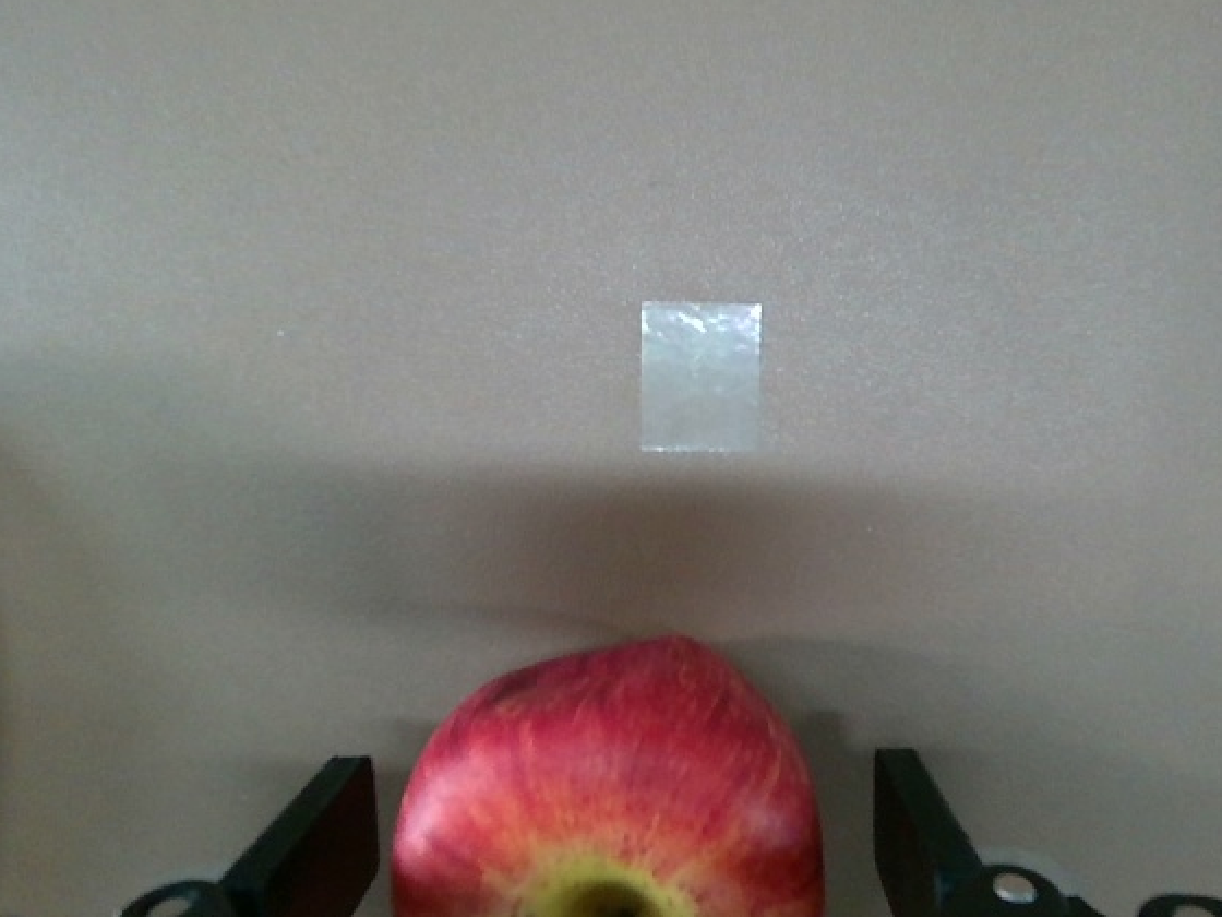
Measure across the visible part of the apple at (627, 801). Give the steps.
True size ~ 6.4 cm
Endpoints: (402, 801), (815, 801)
Size in the image = 815 - 402 = 413 px
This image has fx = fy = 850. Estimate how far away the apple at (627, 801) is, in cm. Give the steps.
Distance = focal length * true size / size in the image = 850 * 6.4 / 413 = 13.2 cm
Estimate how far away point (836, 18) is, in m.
0.16
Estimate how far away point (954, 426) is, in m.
0.17
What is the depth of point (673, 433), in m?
0.17
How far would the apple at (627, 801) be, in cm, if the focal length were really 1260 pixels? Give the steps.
Distance = focal length * true size / size in the image = 1260 * 6.4 / 413 = 19.5 cm
